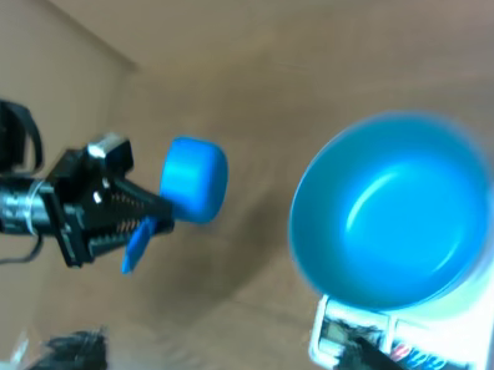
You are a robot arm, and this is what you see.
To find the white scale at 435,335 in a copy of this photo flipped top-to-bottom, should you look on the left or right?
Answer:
right
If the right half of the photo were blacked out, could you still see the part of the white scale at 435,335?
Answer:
no
